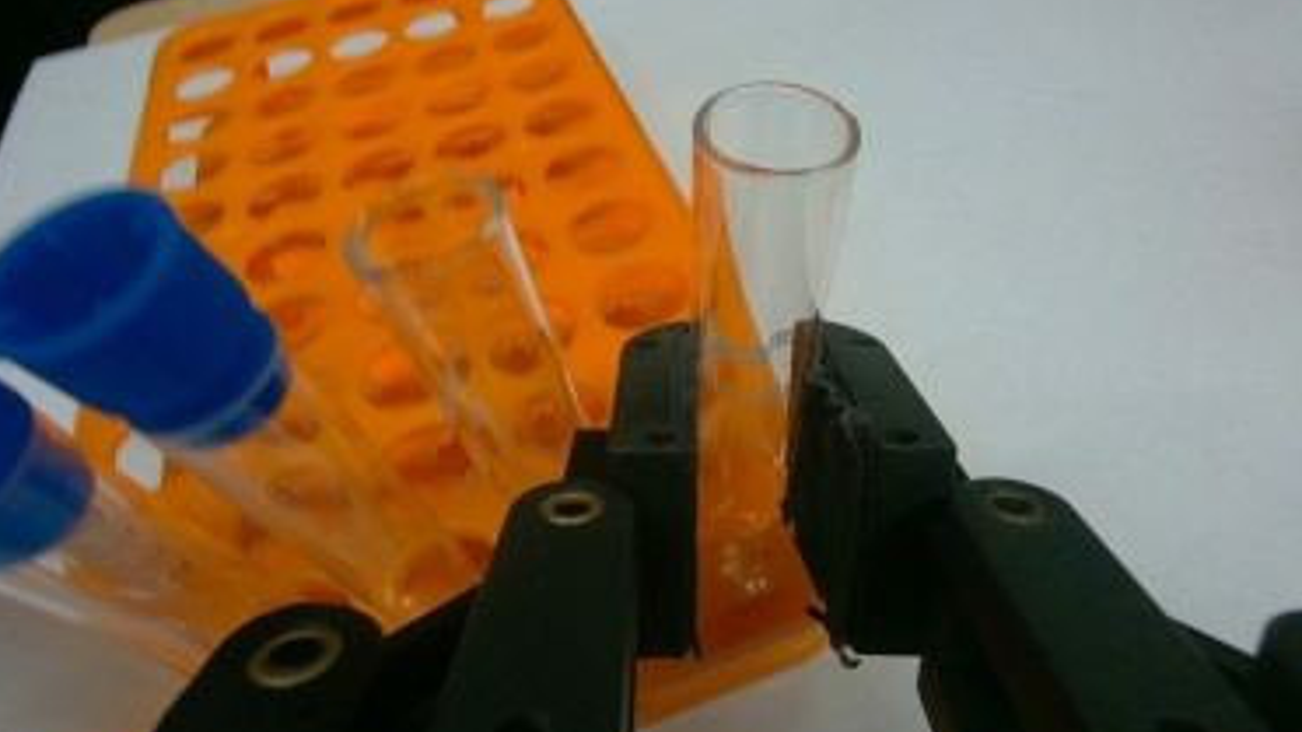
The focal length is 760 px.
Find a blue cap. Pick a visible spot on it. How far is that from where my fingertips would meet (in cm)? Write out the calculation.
Where the fingertips would meet: pixel (740, 416), depth ≈ 11.4 cm
Blue cap: pixel (194, 380), depth ≈ 6.4 cm
Forward = object depth - fingertip depth = 6.4 - 11.4 = -5.0 cm
Right of the fingertips ≈ -5.1 cm
Down from the fingertips ≈ -0.6 cm
Straight-line distance = √(forward² + right² + down²) = √((-5.0)² + (-5.1)² + (-0.6)²) = 7.2 cm
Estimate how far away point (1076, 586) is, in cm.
6.1
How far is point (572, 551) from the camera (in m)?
0.07
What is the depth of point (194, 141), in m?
0.20
